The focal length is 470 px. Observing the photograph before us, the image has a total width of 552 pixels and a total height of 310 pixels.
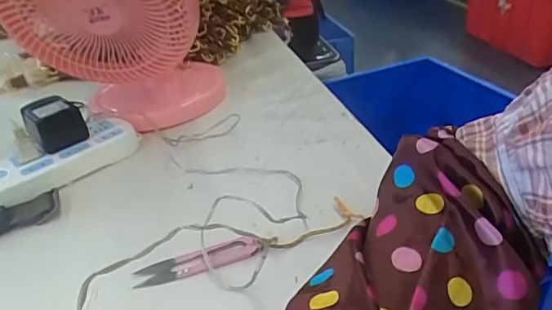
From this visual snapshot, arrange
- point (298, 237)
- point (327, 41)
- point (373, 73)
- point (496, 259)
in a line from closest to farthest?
point (496, 259)
point (298, 237)
point (373, 73)
point (327, 41)

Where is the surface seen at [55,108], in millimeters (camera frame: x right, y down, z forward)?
(-251, -52, 529)

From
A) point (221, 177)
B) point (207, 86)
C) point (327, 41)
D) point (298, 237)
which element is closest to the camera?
point (298, 237)

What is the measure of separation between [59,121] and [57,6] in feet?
0.424

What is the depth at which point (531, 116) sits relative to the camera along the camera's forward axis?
0.279 metres

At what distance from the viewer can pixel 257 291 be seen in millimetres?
356

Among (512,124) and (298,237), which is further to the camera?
(298,237)

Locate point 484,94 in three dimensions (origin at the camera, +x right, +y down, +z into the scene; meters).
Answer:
(0.664, -0.194, 1.480)

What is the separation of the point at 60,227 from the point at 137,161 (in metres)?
0.116

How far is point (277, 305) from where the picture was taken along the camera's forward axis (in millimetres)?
344

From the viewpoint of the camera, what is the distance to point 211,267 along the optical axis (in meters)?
0.378

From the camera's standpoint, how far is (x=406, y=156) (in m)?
0.330

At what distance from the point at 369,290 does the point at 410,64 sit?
3.963 feet

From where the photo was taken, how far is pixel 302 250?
0.386m

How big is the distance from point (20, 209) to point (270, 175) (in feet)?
0.835

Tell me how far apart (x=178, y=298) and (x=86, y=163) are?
0.234 m

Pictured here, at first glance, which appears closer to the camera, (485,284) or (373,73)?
(485,284)

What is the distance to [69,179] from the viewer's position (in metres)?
0.511

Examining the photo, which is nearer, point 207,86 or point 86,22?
point 86,22

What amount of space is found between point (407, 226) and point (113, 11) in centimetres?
40.2

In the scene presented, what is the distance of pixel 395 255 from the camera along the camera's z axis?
283 mm

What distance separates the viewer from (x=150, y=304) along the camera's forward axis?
35.7cm

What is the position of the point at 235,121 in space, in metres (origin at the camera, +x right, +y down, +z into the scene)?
(-0.048, -0.040, 0.552)
